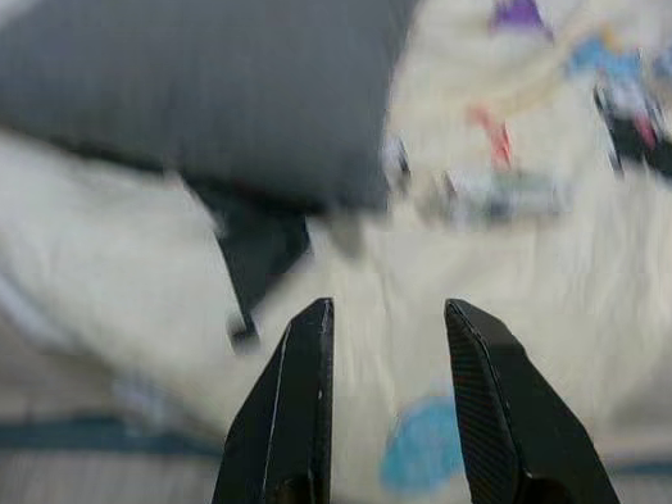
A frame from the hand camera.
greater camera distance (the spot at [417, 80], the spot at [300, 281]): the spot at [417, 80]
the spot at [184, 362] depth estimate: 13.3 in
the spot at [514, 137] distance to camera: 19.2 in
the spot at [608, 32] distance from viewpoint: 25.4 in
